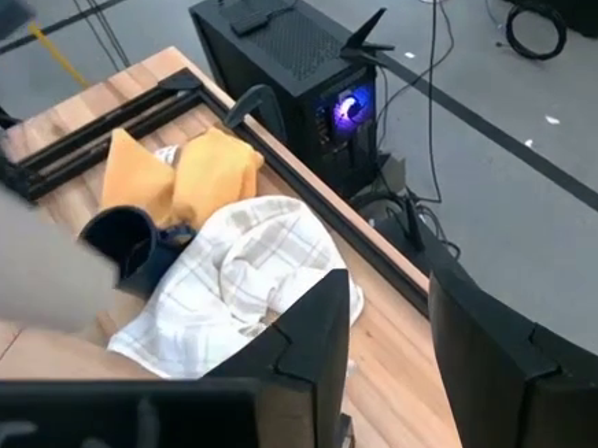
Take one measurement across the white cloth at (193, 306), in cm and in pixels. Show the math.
Physical size ≈ 27.2 cm
Opposite edges: (129, 357), (313, 214)
Apparent size = √((313 - 129)² + (357 - 214)²) = 233 px
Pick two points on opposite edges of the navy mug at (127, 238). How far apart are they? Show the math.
Physical size ≈ 10.6 cm
Opposite edges: (96, 215), (168, 268)
Apparent size = √((168 - 96)² + (268 - 215)²) = 89 px
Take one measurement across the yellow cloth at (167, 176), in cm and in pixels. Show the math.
Physical size ≈ 20.9 cm
Opposite edges: (104, 174), (256, 180)
Apparent size = √((256 - 104)² + (180 - 174)²) = 152 px
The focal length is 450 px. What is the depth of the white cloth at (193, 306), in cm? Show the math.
Depth = focal length · physical size / apparent size = 450 · 27.2 / 233 = 52.5 cm
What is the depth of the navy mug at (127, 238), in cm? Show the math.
Depth = focal length · physical size / apparent size = 450 · 10.6 / 89 = 53.6 cm
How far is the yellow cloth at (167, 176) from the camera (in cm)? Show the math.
Depth = focal length · physical size / apparent size = 450 · 20.9 / 152 = 61.9 cm
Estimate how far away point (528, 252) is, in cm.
154.1
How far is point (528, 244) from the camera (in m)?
1.557
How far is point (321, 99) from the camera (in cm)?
110.2
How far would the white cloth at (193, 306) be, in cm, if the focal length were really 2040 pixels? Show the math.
Depth = focal length · physical size / apparent size = 2040 · 27.2 / 233 = 238.1 cm
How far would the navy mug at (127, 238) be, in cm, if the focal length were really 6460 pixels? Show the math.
Depth = focal length · physical size / apparent size = 6460 · 10.6 / 89 = 769.4 cm
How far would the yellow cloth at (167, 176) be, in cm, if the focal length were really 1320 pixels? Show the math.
Depth = focal length · physical size / apparent size = 1320 · 20.9 / 152 = 181.5 cm
